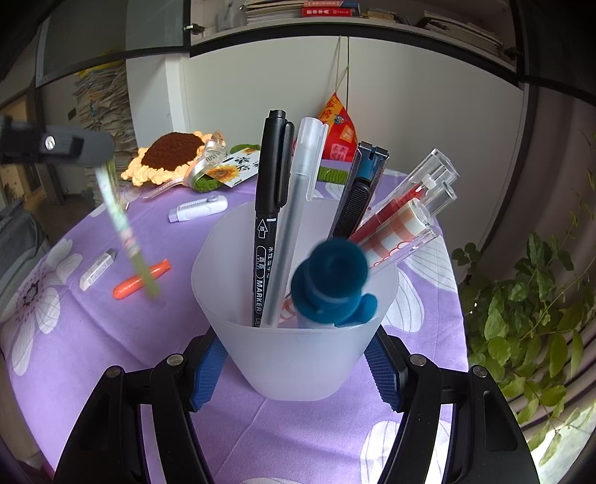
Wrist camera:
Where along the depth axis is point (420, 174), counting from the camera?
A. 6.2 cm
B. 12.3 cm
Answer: A
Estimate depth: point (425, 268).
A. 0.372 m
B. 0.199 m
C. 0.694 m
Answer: B
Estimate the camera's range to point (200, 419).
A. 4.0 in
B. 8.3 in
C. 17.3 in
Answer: A
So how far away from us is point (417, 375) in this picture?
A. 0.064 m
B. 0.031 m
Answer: A
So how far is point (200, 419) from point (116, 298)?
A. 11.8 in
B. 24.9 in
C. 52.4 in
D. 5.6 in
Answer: D
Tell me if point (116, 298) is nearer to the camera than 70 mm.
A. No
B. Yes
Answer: A
